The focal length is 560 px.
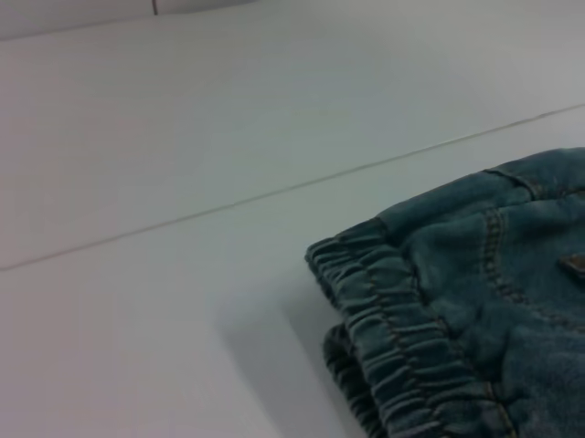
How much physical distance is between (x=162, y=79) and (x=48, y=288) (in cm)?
35.4

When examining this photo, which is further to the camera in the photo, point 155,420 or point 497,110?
point 497,110

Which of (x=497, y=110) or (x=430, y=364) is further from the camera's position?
(x=497, y=110)

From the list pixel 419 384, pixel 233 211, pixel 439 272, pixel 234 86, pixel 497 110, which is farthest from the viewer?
pixel 234 86

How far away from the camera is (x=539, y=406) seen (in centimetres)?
21.3

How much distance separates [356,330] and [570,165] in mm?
165

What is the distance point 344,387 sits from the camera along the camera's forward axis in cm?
25.5

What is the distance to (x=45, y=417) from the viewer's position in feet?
0.85

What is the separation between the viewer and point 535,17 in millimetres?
699

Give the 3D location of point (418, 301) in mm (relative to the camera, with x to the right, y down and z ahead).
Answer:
(62, 38, 265)

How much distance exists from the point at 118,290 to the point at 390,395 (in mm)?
174

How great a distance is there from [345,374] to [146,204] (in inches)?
8.32

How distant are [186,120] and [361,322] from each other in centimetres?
32.9

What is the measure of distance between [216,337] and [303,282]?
60mm

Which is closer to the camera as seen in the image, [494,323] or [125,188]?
[494,323]

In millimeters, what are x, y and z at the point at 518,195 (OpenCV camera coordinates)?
(124, -14, 300)

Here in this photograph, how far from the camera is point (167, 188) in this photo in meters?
0.42

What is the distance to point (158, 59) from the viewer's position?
2.256 ft

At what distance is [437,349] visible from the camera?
24.1 cm

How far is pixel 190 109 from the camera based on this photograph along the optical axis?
0.55 metres

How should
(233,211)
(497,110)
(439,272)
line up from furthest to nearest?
(497,110) > (233,211) > (439,272)

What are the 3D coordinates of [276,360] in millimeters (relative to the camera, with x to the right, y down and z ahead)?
(-5, 68, 273)

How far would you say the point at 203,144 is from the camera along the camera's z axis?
0.48 m
